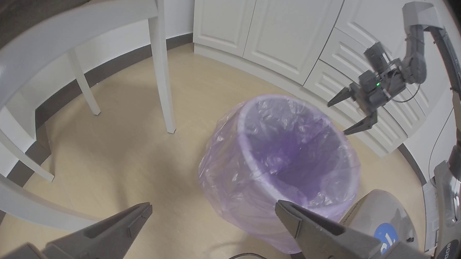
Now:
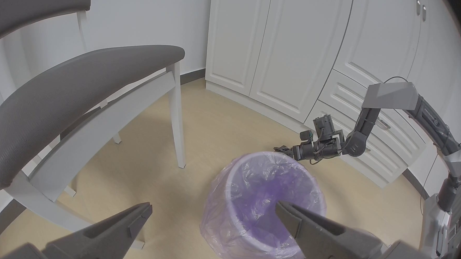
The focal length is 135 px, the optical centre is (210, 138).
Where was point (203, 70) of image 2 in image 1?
[190, 34]
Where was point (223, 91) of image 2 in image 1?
[214, 53]
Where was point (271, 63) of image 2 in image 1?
[267, 19]
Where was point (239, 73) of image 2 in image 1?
[231, 32]
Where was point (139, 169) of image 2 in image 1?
[122, 139]
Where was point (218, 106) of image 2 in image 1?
[209, 68]
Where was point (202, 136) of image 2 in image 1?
[193, 98]
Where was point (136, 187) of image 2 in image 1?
[119, 161]
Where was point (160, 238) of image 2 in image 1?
[152, 219]
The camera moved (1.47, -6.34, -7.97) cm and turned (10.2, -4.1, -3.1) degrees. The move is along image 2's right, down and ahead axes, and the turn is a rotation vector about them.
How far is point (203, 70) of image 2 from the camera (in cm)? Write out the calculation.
Same point in image 1: (190, 34)
Lens distortion: too large to triangulate
Estimated depth ≈ 125.3 cm
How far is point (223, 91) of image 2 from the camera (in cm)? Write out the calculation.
Same point in image 1: (214, 53)
Lens distortion: too large to triangulate
Estimated depth ≈ 101.0 cm
